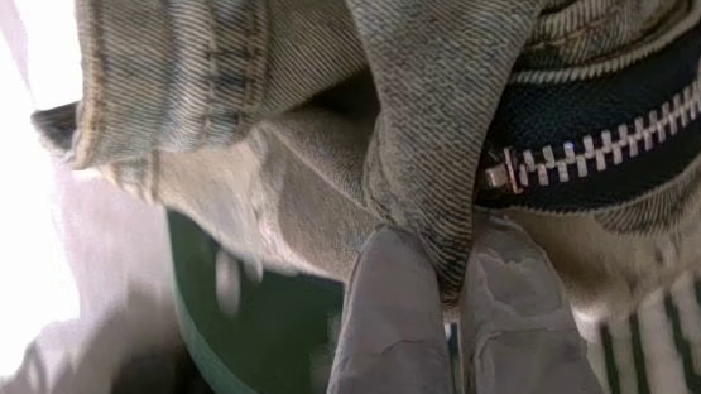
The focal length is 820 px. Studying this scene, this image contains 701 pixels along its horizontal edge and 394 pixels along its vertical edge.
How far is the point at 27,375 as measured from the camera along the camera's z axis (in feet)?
2.51

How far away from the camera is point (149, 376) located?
69.9 centimetres

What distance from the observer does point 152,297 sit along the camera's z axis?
0.71m

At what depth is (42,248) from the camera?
0.71 m

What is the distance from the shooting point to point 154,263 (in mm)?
697

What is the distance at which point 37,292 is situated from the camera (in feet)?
2.40

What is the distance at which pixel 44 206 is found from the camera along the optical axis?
27.40 inches

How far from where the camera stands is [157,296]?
70.9 cm
